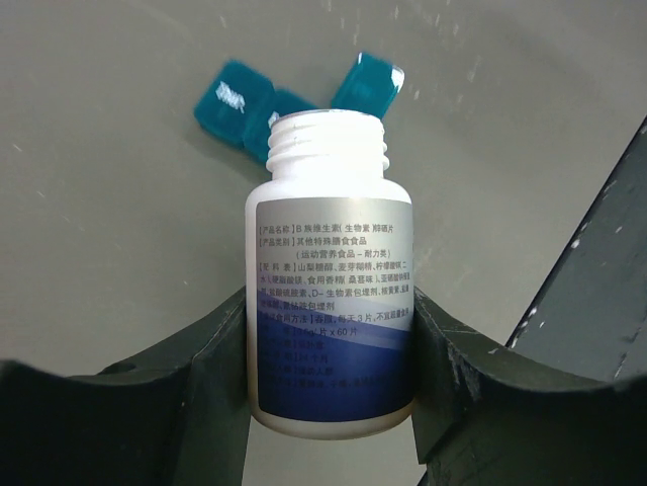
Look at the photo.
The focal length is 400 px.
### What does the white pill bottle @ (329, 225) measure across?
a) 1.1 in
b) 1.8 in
b

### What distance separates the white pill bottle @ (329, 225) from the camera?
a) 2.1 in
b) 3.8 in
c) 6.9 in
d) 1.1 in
b

